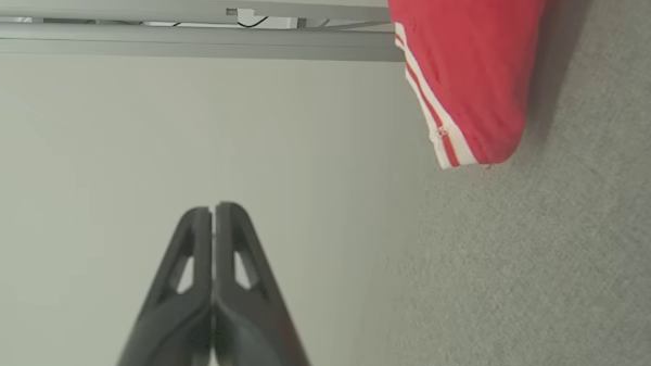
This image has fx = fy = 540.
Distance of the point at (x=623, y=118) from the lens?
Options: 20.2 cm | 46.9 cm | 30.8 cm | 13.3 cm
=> 20.2 cm
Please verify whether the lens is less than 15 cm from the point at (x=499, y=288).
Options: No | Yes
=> No
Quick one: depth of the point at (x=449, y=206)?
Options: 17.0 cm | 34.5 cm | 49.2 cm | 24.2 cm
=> 34.5 cm
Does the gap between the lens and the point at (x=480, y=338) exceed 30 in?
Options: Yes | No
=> No
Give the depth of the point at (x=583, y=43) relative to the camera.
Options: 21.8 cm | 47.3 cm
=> 21.8 cm
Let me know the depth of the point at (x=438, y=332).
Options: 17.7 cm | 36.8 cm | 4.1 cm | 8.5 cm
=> 36.8 cm
